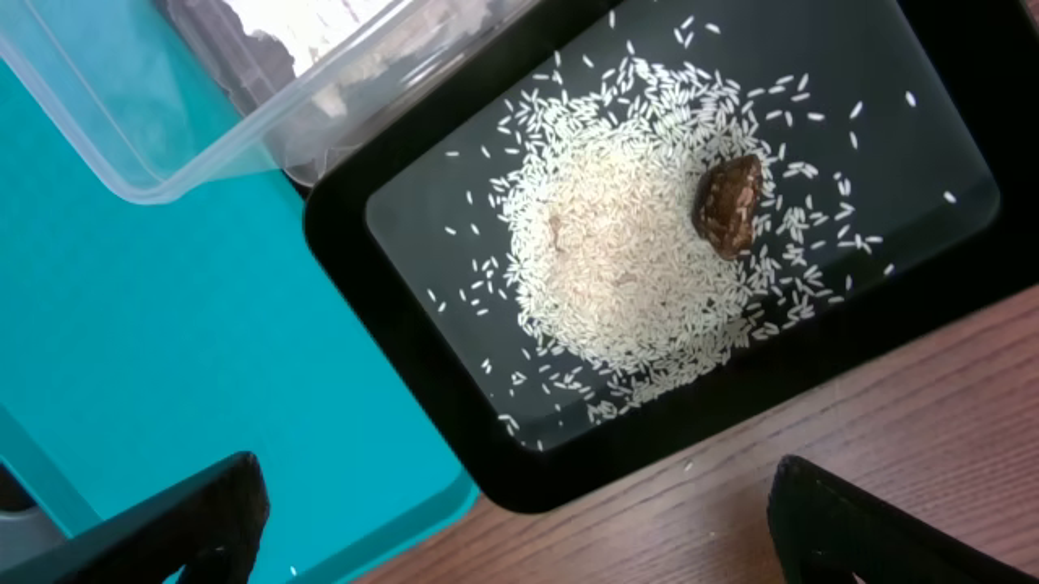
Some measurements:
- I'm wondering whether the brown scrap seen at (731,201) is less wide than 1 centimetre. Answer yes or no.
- No.
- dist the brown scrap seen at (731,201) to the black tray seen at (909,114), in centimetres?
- 8.0 centimetres.
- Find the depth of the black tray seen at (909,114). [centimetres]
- 21.4 centimetres.
